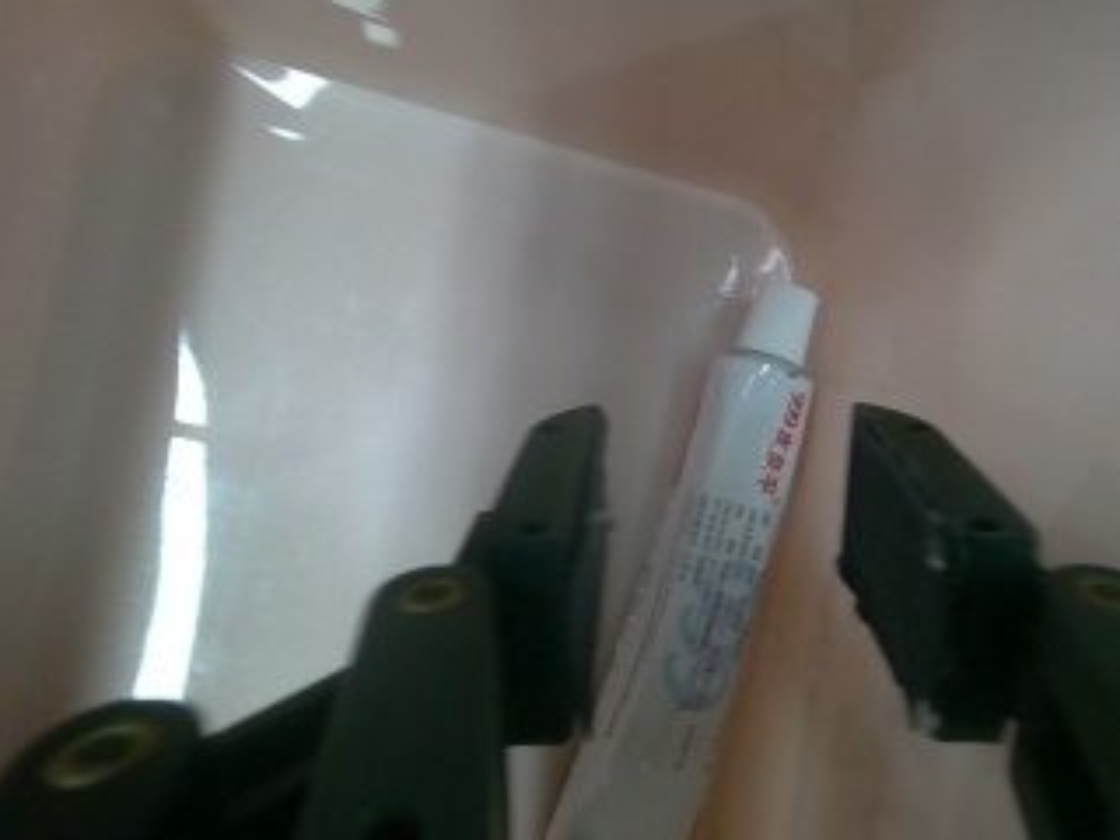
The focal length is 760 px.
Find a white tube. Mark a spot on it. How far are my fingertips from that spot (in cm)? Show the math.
Where the fingertips would meet: pixel (719, 470), depth ≈ 11.4 cm
White tube: pixel (645, 757), depth ≈ 15.0 cm
Ahead = object depth − fingertip depth = 15.0 − 11.4 = 3.6 cm
Right of the fingertips ≈ -1.1 cm
Down from the fingertips ≈ 5.9 cm
Distance = √(ahead² + right² + down²) = √(3.6² + (-1.1)² + 5.9²) = 7.0 cm
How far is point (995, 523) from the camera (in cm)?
7.2
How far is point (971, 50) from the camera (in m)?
0.114
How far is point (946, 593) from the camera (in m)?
0.072
